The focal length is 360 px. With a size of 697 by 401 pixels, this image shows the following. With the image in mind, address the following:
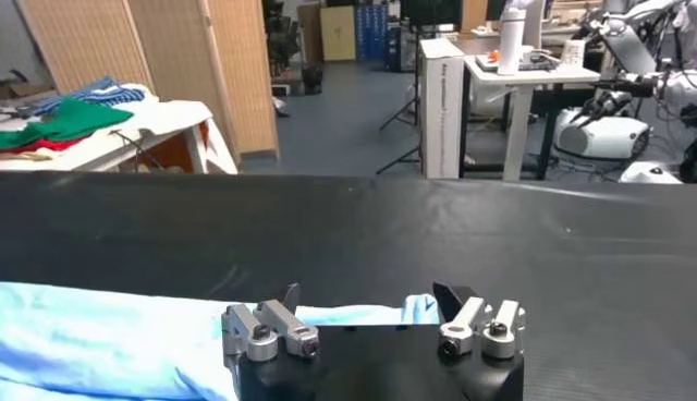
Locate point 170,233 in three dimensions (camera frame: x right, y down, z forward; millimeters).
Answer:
(-239, 37, 473)

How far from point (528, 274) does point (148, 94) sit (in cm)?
131.6

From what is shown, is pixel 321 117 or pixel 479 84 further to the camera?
pixel 321 117

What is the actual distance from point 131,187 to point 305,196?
318 mm

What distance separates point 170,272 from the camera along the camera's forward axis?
0.40 meters

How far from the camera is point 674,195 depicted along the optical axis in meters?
0.47

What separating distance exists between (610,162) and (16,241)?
2.89m

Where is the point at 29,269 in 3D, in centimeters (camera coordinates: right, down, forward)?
(-38.7, 7.6, 42.7)

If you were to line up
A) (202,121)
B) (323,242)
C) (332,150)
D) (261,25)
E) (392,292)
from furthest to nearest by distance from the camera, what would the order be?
1. (332,150)
2. (261,25)
3. (202,121)
4. (323,242)
5. (392,292)

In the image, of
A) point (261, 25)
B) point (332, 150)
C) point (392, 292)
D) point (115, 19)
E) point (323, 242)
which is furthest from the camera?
point (332, 150)

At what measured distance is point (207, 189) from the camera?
0.58 meters

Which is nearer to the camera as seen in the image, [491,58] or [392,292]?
[392,292]

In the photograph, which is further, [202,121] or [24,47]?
[24,47]

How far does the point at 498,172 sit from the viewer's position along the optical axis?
7.431ft

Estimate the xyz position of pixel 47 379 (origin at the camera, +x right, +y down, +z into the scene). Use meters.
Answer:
(-0.236, 0.135, 0.277)

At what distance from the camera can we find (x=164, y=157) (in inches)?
50.25

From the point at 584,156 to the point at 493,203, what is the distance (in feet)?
7.67

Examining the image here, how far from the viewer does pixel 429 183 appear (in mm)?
539

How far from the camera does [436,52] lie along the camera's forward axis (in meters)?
1.19

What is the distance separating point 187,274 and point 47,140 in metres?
0.67

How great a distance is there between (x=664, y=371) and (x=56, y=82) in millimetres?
2756

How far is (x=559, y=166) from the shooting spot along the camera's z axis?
2365mm

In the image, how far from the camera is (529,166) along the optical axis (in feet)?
7.42
